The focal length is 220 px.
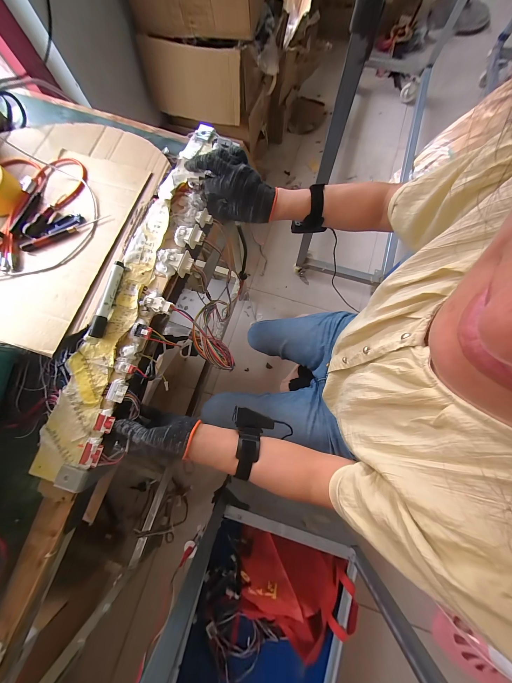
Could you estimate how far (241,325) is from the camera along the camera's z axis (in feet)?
3.84

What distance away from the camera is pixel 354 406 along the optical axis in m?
0.31

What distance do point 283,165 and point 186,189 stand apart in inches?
49.20

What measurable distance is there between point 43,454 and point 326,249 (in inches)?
46.92

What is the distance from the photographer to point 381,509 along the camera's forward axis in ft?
0.71

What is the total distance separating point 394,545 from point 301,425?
12.44 inches

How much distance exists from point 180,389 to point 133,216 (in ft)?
2.64

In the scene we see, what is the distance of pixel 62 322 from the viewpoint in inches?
14.66

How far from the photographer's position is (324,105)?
1.50 metres

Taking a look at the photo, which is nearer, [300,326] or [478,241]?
[478,241]

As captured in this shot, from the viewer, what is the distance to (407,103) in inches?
58.31

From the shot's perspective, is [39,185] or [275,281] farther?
[275,281]

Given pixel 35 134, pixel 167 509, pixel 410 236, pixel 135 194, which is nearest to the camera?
pixel 410 236

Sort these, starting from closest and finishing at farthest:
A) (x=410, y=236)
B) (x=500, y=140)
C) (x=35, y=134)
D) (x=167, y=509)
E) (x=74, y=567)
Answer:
1. (x=500, y=140)
2. (x=410, y=236)
3. (x=35, y=134)
4. (x=74, y=567)
5. (x=167, y=509)

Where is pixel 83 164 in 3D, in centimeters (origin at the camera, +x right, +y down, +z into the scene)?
(-34.8, -35.7, 45.2)

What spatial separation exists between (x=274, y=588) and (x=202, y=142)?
4.037 ft

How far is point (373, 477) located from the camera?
251mm

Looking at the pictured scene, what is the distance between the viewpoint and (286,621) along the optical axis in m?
0.78

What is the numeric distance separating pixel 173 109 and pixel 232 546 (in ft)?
6.40

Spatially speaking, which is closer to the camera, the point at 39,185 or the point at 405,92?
the point at 39,185

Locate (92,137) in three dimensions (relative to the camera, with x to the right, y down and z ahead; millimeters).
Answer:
(-351, -440, 482)

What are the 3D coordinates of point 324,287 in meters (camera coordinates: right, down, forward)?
(0.370, -0.294, 1.214)

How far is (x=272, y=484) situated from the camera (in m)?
0.34
